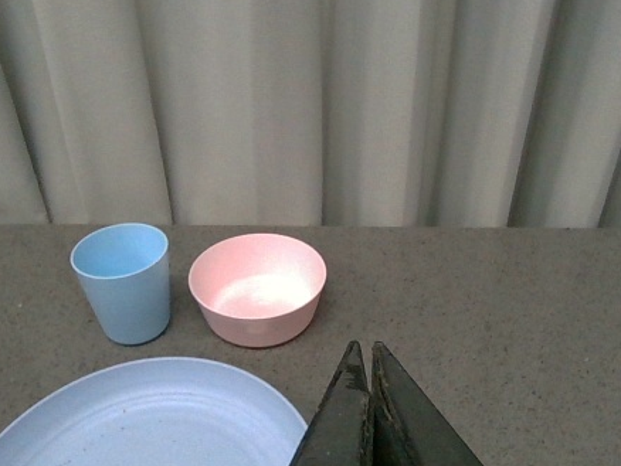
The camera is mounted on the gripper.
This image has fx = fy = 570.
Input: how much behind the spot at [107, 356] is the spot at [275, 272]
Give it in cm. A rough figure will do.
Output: 8cm
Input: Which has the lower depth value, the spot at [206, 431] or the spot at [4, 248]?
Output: The spot at [206, 431]
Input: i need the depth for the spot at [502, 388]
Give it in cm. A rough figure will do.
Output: 44cm
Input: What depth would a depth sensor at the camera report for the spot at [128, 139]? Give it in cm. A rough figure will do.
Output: 58cm
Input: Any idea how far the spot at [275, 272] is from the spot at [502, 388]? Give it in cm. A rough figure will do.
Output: 23cm
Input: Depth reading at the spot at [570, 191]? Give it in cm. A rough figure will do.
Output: 63cm
